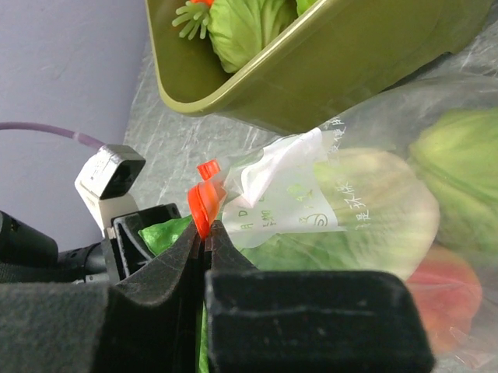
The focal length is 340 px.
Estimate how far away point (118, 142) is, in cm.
72.5
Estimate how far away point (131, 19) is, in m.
0.714
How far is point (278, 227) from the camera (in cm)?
16.6
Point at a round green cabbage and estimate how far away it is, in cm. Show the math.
Location: (476, 161)
Edges: (476, 110), (476, 250)
Size in pixels = 250 - 110 = 140 px
Real size ~ 10.0 cm
Depth = focal length * real size / size in pixels = 340 * 10.0 / 140 = 24.3 cm
